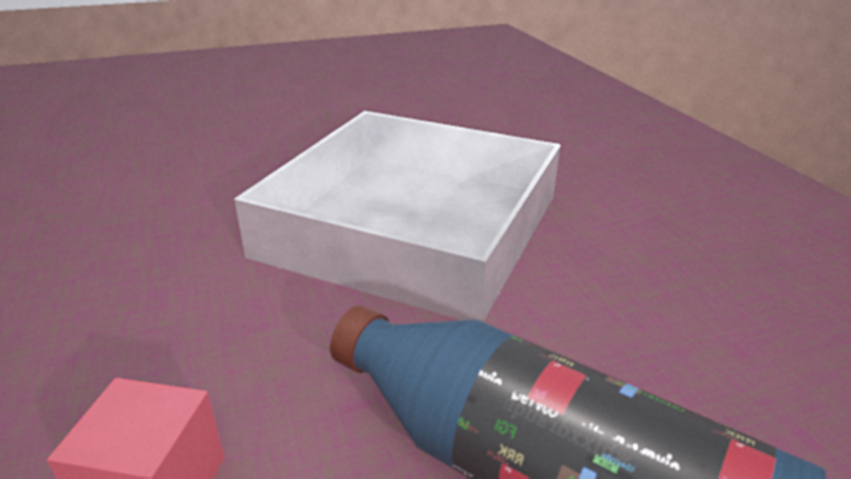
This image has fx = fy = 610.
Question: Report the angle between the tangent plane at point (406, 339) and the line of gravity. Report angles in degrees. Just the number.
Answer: 60

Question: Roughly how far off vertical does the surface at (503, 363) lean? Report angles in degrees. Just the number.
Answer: 81

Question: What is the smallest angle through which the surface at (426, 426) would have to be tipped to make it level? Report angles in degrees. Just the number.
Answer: 79

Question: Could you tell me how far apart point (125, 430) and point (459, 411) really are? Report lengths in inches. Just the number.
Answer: 5.1

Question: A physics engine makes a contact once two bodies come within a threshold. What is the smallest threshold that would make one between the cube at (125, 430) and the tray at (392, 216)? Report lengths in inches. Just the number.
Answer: 5.2

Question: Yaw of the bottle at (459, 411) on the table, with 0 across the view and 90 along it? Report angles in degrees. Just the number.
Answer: 35

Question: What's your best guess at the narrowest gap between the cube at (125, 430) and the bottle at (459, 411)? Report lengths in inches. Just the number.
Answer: 2.3

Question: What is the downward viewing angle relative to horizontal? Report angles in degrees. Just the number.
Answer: 33

